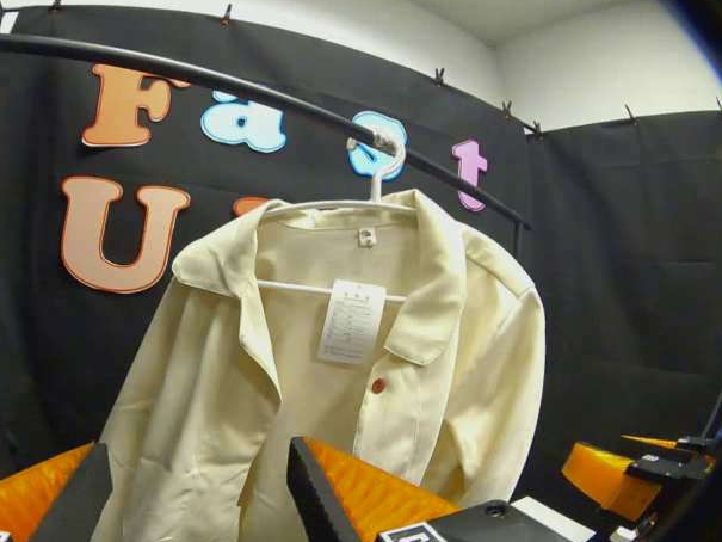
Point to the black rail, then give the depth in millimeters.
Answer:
(177, 72), 231 millimeters

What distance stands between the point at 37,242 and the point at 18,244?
63 mm

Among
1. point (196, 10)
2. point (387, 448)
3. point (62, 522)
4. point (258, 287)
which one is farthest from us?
point (196, 10)

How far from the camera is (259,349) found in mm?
341

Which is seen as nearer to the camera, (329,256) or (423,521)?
(423,521)

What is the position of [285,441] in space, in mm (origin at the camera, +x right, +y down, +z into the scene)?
(-66, 208, 373)

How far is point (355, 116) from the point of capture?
1039mm

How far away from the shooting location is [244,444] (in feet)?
1.163

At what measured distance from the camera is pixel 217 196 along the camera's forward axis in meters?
0.870

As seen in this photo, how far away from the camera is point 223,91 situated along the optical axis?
10.45 inches

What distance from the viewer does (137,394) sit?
1.172ft

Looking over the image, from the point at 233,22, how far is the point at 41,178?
787 mm

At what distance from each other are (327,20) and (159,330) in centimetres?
125.4

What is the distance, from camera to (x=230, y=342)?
348 mm

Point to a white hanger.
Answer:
(377, 183)

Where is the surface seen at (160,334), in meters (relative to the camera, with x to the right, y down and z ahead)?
(-0.215, 0.082, 0.370)

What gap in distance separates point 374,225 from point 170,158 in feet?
2.287

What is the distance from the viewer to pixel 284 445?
1.222ft

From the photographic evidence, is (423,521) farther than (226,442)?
No
